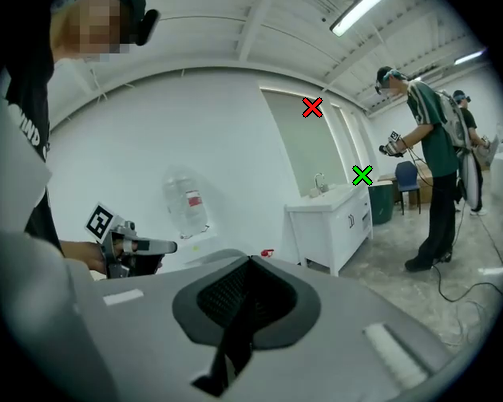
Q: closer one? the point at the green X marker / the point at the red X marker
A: the point at the red X marker
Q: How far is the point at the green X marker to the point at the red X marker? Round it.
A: 208 cm
